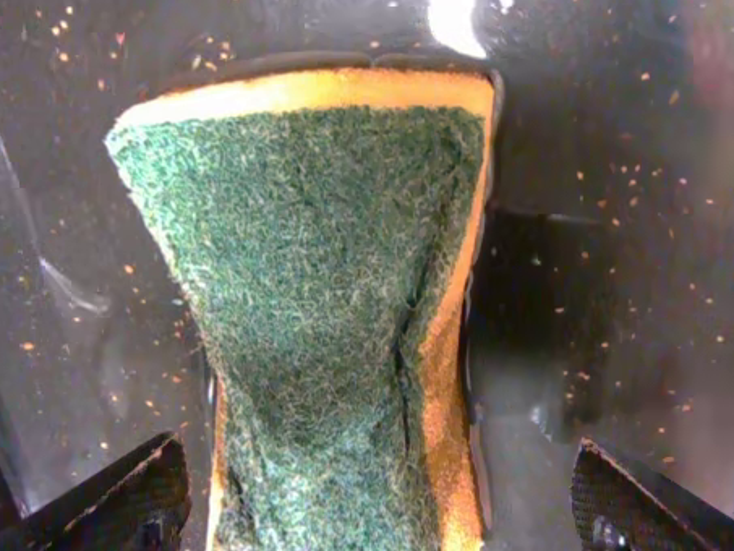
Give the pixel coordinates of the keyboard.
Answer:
not in frame
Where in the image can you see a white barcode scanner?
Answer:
white barcode scanner not found
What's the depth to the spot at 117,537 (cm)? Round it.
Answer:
7 centimetres
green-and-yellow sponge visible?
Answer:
yes
